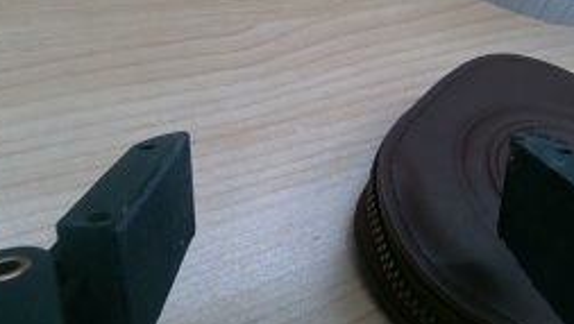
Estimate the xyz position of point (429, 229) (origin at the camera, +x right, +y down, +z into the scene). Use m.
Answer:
(0.033, 0.016, 0.114)

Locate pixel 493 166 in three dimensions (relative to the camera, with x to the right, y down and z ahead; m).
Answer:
(0.055, 0.001, 0.130)

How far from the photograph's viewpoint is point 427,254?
0.109m

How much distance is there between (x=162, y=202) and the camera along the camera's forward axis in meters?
0.083

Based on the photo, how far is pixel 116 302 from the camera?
0.070 metres

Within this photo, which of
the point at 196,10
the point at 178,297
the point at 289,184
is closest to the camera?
the point at 178,297

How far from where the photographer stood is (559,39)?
223mm

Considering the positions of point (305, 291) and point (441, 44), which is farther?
point (441, 44)

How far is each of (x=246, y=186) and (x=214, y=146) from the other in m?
0.018

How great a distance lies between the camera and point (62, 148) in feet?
0.484

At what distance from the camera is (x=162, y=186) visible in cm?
8.3

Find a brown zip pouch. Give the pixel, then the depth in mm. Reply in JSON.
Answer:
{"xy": [450, 193], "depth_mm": 121}

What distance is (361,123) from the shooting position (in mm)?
172

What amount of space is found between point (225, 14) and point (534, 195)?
146mm

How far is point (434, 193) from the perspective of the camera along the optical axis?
120mm

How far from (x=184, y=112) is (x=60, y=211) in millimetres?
49

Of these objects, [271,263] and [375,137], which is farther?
[375,137]

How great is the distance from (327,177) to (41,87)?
3.82 inches
